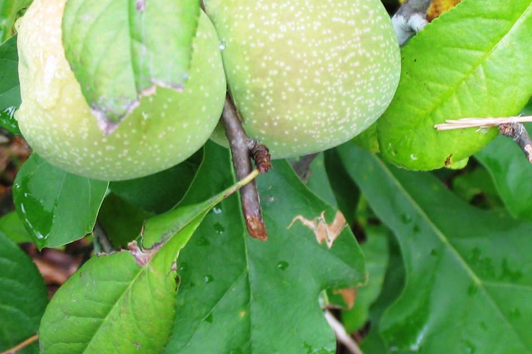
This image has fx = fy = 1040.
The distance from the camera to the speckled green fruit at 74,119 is 19.4cm.
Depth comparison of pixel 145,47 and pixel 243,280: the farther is pixel 243,280.
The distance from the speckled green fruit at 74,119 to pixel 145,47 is 2.9cm.
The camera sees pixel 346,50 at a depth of 20.1cm.
